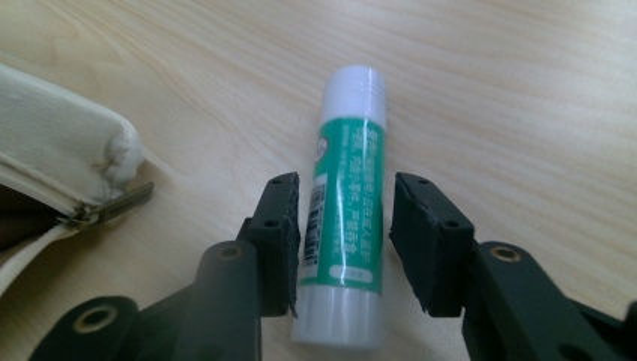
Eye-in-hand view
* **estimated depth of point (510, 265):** 6.4 centimetres
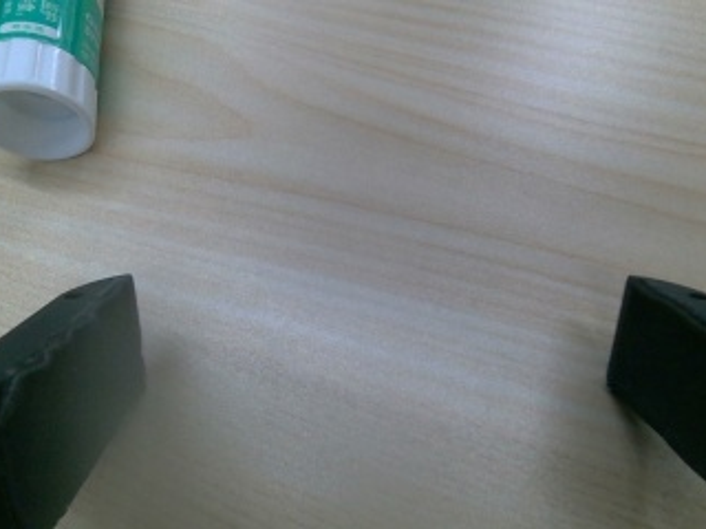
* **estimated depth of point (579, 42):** 14.3 centimetres
